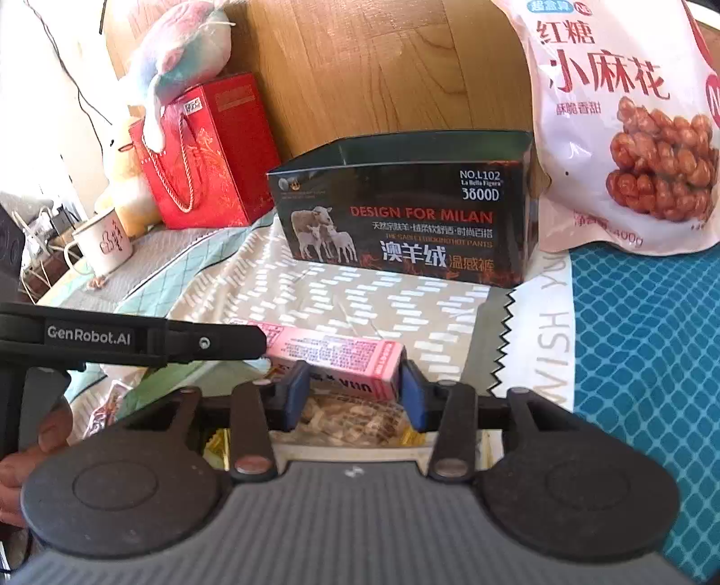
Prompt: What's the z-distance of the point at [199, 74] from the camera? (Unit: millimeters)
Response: Around 318 mm

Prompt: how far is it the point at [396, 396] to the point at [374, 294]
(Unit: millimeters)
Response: Around 99 mm

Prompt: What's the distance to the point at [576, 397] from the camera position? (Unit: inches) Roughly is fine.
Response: Around 5 in

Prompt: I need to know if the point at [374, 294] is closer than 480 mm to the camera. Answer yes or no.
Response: Yes

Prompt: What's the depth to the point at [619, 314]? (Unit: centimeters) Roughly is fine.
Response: Around 15 cm

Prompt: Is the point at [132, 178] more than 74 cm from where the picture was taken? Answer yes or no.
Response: No

